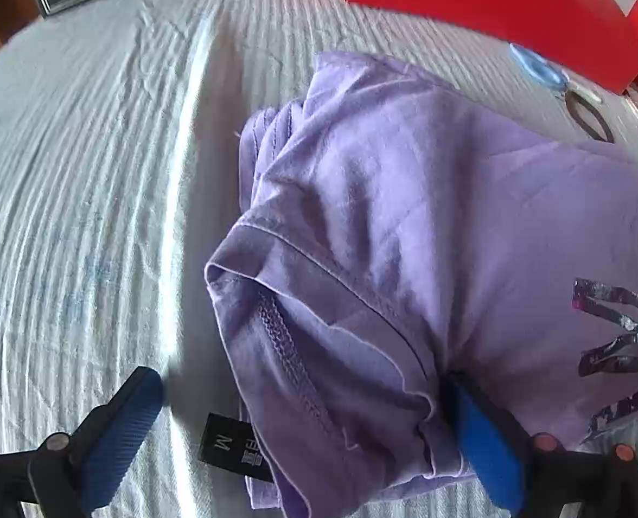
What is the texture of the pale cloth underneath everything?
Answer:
It has a ribbed texture with many narrow raised lines.
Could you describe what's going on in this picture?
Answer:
A purple garment lies bunched and folded on a pale, ribbed cloth surface, with black gripper jaws with blue pads on either side of its lower part. A bright red object sits at the top right, near something with a light blue loop and a dark loop.
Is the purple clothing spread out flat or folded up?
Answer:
Folded and bunched up
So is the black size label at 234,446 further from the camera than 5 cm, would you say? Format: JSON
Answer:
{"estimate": true}
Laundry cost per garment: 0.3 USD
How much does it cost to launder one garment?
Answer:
0.3 USD
